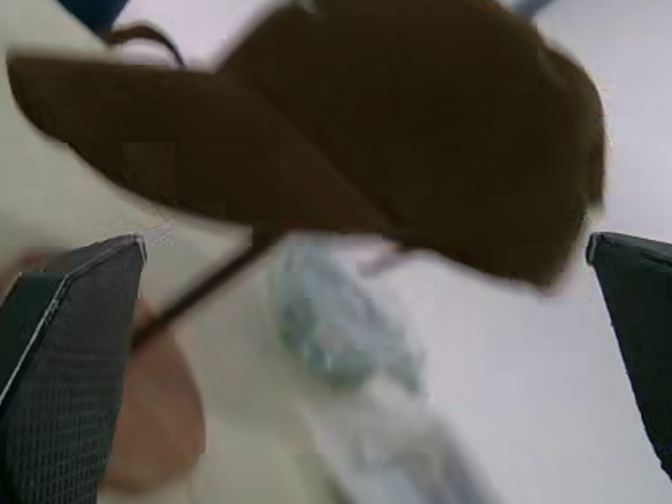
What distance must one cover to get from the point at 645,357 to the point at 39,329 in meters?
0.079

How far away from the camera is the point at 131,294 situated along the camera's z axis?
9.5 centimetres

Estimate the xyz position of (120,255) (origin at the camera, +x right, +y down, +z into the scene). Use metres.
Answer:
(-0.031, 0.000, 0.089)

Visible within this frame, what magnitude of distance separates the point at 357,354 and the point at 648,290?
536 millimetres

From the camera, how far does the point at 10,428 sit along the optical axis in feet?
0.189

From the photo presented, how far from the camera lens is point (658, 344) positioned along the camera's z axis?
0.296 feet

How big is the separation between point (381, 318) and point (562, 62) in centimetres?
47.7

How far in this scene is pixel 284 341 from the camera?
0.583 metres

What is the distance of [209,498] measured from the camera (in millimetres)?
350

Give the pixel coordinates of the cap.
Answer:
(408,123)

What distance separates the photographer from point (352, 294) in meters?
0.615

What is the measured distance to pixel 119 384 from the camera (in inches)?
3.51

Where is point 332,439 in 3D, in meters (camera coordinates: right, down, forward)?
(-0.004, 0.155, 0.538)

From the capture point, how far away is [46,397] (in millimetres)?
65
